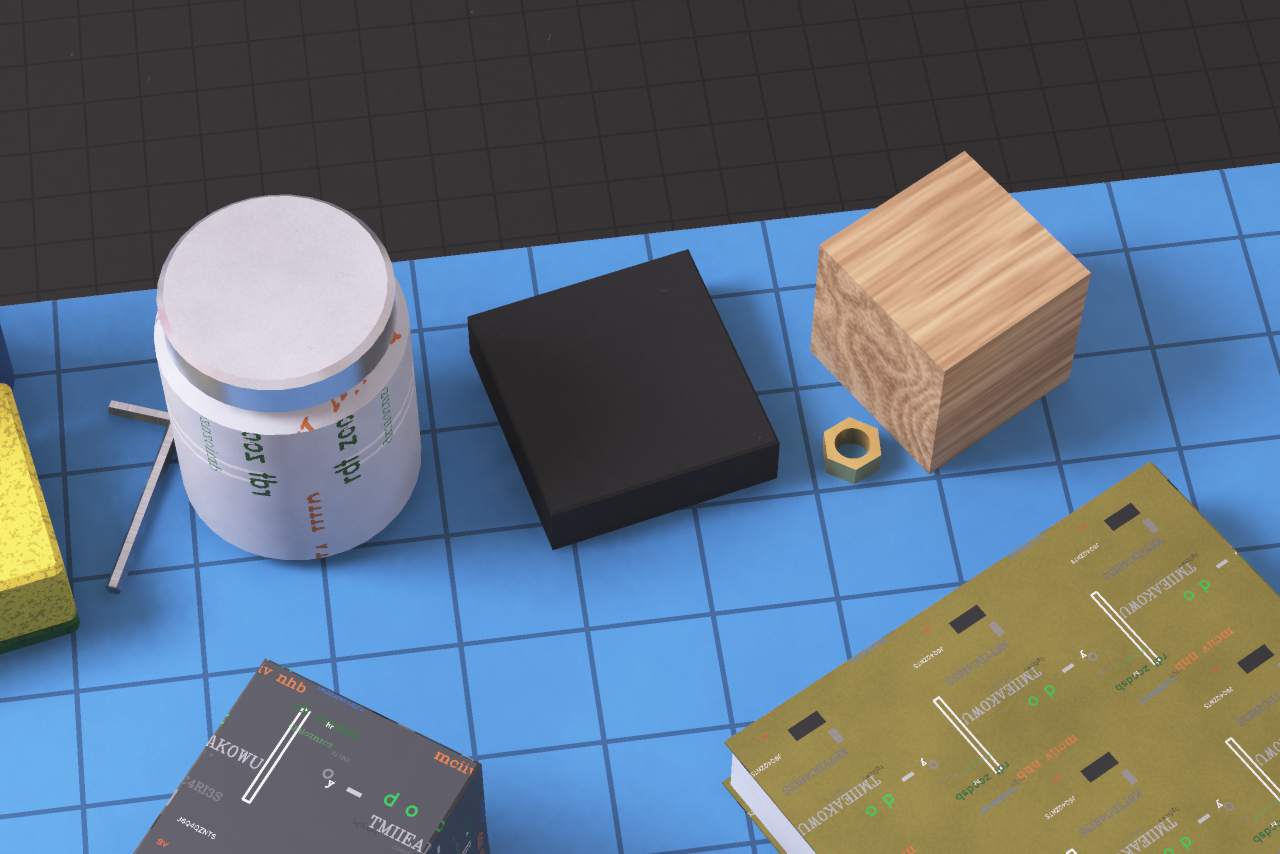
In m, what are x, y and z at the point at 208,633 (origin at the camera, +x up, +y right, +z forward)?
(-0.060, -0.124, 0.954)

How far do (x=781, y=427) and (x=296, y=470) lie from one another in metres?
0.157

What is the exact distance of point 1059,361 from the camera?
988mm

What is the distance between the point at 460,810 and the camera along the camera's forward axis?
0.845 m

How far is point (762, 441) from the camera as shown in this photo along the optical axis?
96.5cm

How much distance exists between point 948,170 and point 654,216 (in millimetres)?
1086

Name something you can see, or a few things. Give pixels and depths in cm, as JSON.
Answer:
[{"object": "hex key", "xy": [147, 492], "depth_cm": 97.4}, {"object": "nut", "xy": [853, 436], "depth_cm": 98.7}]

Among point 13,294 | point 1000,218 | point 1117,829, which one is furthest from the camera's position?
point 13,294

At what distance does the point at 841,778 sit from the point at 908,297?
0.144m

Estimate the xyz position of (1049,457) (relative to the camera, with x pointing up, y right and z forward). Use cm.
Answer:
(-0.9, 12.2, 98.8)

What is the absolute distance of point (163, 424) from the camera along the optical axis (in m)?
0.989

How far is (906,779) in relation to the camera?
2.957 ft

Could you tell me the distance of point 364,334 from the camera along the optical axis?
2.941 feet

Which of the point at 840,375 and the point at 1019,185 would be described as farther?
the point at 1019,185

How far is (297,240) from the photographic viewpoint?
35.95 inches

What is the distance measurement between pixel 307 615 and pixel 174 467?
0.215 feet

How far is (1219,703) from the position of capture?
0.914 m

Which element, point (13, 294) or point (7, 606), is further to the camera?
point (13, 294)
